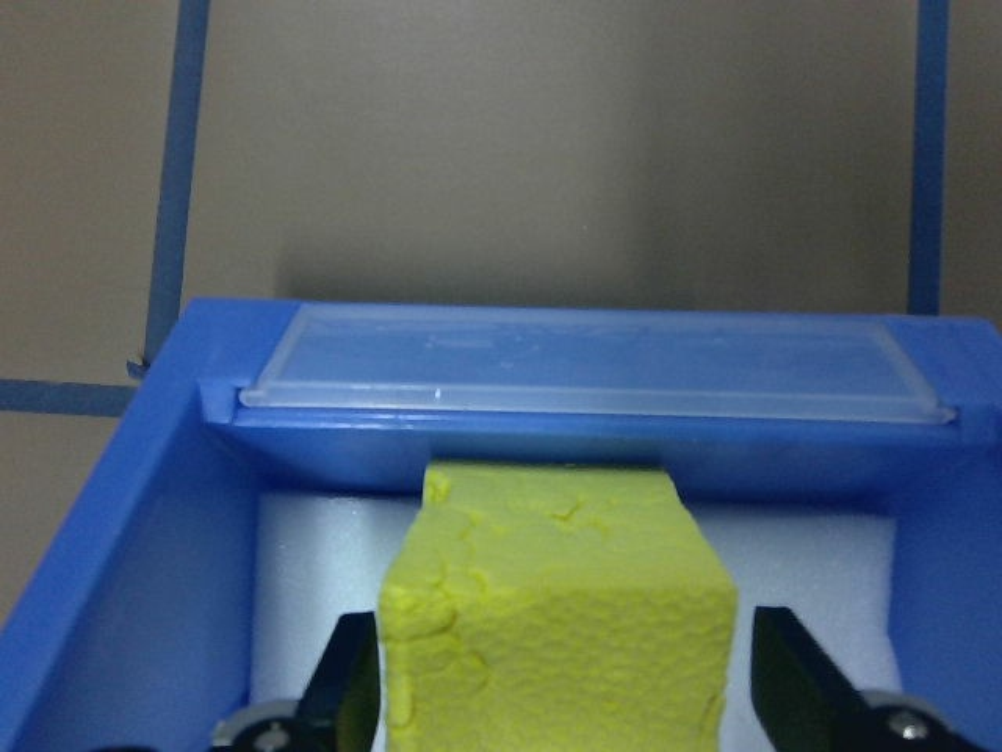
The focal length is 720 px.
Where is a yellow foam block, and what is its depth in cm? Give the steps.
Location: (558, 610)
Edge pixels: (379, 606), (736, 606)
Size in pixels = 736 - 379 = 357 px
True size ≈ 6.0 cm
Depth = focal length * true size / size in pixels = 720 * 6.0 / 357 = 12.1 cm
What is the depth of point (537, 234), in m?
0.231
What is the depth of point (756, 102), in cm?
23.2
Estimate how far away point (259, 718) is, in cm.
11.3
